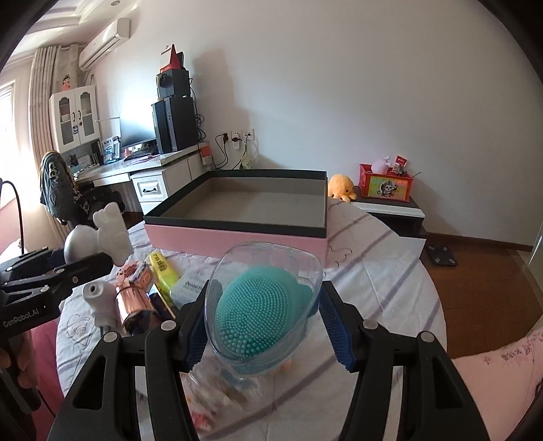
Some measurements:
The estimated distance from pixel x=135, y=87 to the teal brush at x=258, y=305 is two hundred nineteen centimetres.
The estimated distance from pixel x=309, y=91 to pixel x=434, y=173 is one hundred seven centimetres.
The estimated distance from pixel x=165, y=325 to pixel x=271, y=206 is thirty-five centimetres.
